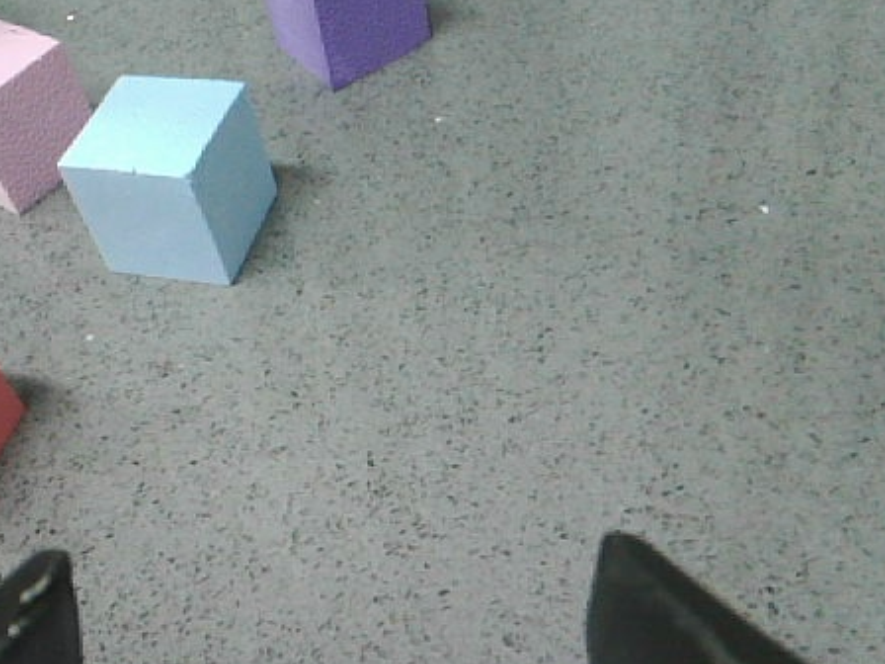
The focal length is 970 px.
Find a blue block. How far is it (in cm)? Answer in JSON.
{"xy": [166, 168], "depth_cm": 37.0}
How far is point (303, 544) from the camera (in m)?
0.33
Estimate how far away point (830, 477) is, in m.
0.31
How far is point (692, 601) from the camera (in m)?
0.10
